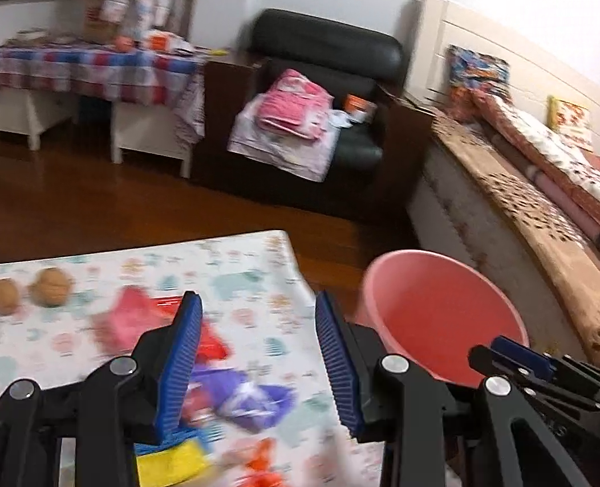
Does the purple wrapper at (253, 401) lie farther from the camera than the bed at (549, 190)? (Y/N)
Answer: N
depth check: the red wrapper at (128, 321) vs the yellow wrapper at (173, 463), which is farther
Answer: the red wrapper
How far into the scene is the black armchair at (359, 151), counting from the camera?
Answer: about 129.1cm
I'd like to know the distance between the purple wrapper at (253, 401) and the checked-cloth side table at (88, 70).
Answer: about 146.2cm
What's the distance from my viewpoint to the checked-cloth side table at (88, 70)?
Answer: about 112.6cm
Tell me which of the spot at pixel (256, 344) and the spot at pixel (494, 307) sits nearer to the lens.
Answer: the spot at pixel (256, 344)
